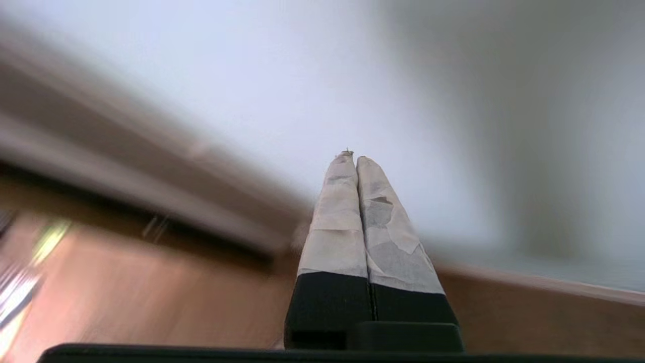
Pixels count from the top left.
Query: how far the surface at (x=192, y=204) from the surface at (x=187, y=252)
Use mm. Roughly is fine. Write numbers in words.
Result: two hundred two millimetres
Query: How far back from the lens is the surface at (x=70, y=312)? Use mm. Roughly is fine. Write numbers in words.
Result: one thousand six hundred forty-five millimetres
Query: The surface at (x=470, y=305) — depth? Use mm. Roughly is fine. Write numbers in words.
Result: seven hundred sixty-six millimetres
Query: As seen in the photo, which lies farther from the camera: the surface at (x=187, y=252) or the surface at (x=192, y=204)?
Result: the surface at (x=187, y=252)
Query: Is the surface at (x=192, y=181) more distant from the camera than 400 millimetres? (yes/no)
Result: yes
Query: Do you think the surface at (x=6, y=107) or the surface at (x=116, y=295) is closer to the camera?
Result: the surface at (x=6, y=107)
